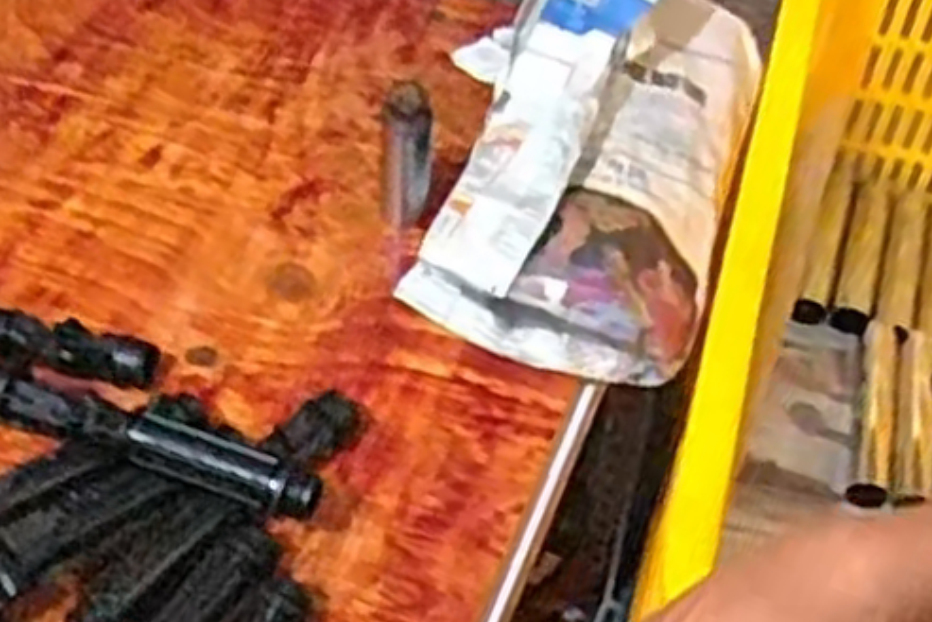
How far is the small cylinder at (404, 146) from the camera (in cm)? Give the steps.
Edge pixels: (406, 81), (411, 227)
Actual size ~ 7.0 cm
Size in the image = sqrt((411 - 406)**2 + (227 - 81)**2) = 146 px
Focal length ~ 1270 px
Depth = focal length * actual size / size in the image = 1270 * 7.0 / 146 = 60.9 cm
